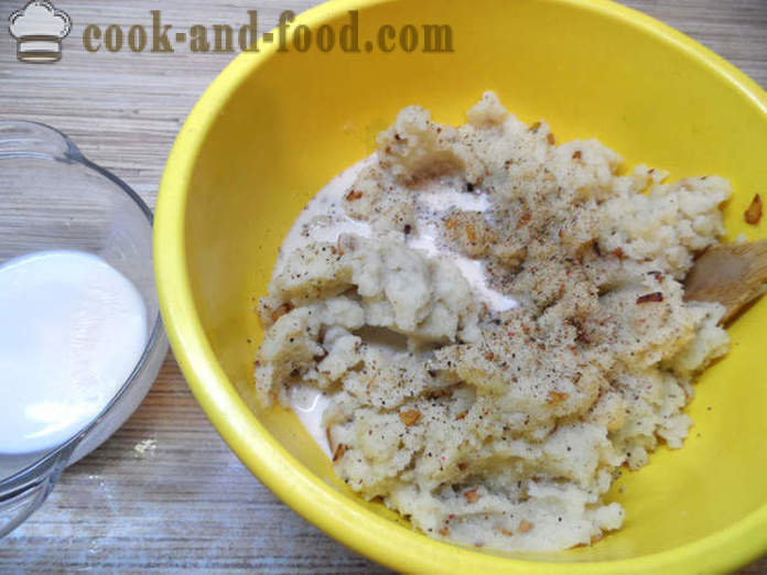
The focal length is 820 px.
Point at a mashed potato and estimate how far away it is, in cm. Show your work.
Pixel: (510, 350)
Edge pixels: (328, 426), (728, 192)
Span in pixels = sqrt((728 - 328)**2 + (426 - 192)**2) = 463 px
True span ~ 16.0 cm
Depth = focal length * true span / span in pixels = 820 * 16.0 / 463 = 28.3 cm
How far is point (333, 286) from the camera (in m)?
0.285
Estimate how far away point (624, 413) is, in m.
0.268
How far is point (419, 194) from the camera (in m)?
0.332
